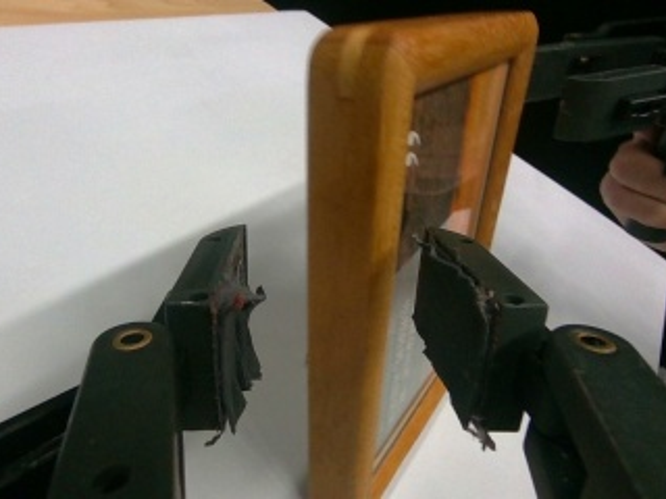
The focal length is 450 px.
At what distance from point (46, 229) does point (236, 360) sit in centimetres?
18.3

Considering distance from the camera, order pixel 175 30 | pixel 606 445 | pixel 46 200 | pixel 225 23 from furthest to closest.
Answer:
pixel 225 23, pixel 175 30, pixel 46 200, pixel 606 445

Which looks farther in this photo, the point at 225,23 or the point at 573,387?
the point at 225,23

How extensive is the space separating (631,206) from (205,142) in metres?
0.256

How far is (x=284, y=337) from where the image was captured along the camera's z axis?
228 mm

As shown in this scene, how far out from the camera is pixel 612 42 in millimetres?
232

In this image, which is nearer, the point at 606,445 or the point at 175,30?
the point at 606,445

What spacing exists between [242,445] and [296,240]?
13.1cm

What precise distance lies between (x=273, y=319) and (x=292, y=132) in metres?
0.185

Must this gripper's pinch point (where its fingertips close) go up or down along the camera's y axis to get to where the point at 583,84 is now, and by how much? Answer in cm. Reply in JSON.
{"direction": "up", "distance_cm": 6.9}

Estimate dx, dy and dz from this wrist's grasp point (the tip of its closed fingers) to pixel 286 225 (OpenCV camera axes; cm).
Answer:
(-3.0, -2.3, 17.2)

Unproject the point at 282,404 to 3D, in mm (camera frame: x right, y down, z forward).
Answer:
(-23, 70, 204)

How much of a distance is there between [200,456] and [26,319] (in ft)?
0.306

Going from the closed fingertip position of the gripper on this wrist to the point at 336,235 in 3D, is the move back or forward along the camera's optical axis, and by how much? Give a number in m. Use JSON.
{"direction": "back", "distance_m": 0.029}

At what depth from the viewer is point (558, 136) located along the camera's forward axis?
0.188 metres

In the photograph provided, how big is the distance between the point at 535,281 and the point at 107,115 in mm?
331

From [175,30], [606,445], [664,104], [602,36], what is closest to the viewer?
[606,445]

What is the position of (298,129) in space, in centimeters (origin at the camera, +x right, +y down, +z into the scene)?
(-2.9, -9.8, 36.9)

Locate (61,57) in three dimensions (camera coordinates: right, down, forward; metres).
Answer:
(-0.196, -0.139, 0.308)

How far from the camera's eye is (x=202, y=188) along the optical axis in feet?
0.908

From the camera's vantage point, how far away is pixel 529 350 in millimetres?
76

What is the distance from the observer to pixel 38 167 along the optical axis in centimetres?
23.4

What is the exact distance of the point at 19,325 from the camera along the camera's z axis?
17.6cm

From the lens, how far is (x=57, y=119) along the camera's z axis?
264 millimetres

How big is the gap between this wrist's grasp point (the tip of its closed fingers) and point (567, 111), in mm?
129

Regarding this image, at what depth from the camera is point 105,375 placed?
0.191 feet

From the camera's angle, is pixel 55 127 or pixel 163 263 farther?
pixel 55 127
